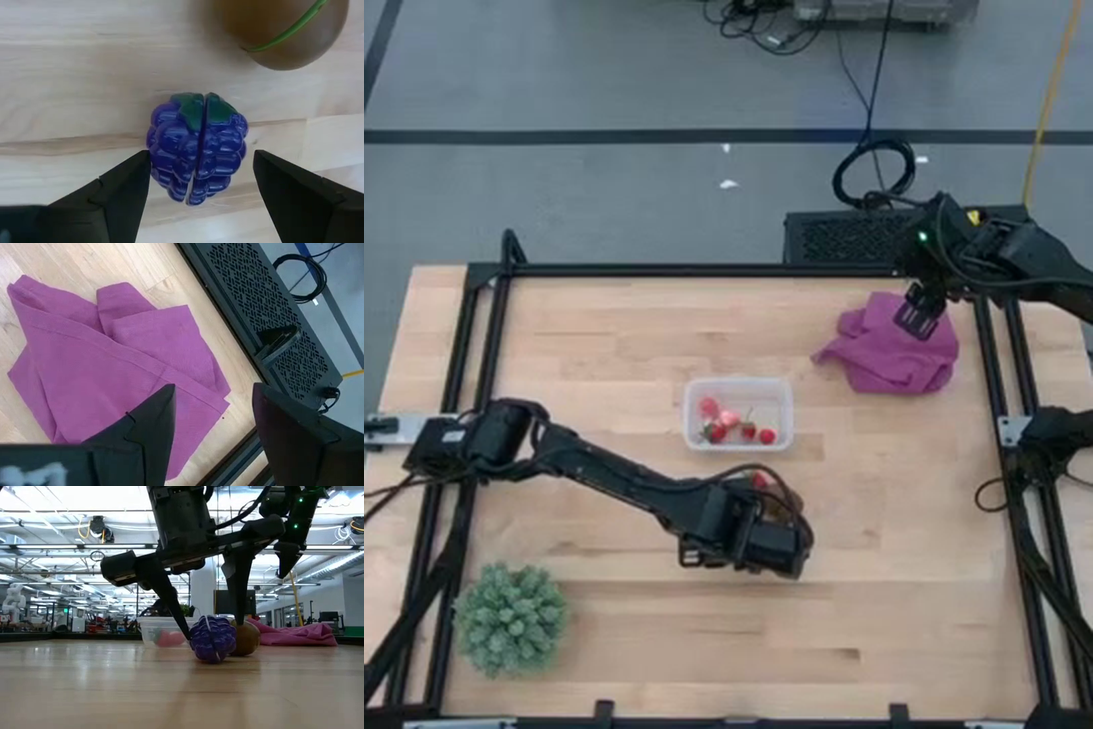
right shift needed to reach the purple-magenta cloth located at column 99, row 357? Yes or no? No
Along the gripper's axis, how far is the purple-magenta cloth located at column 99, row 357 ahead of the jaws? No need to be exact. Approximately 0.12 m
